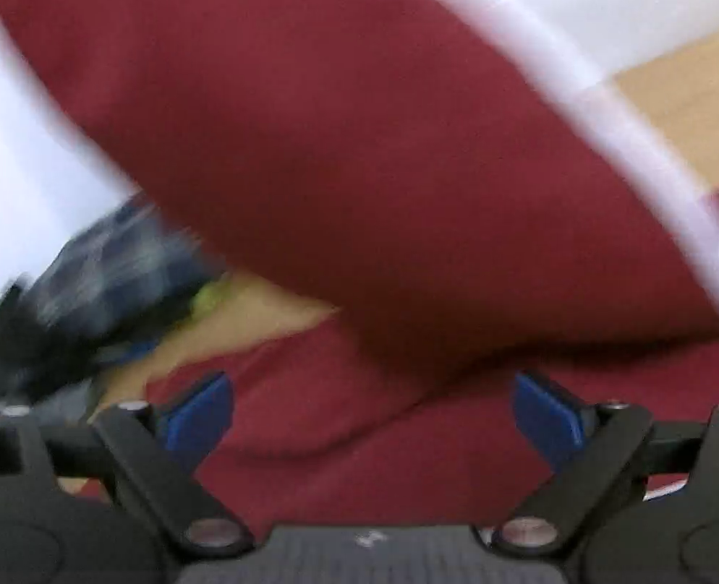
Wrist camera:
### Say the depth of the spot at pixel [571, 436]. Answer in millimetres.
100 mm

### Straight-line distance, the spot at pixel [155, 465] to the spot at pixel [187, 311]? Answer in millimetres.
831 mm

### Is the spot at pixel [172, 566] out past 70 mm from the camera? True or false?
false

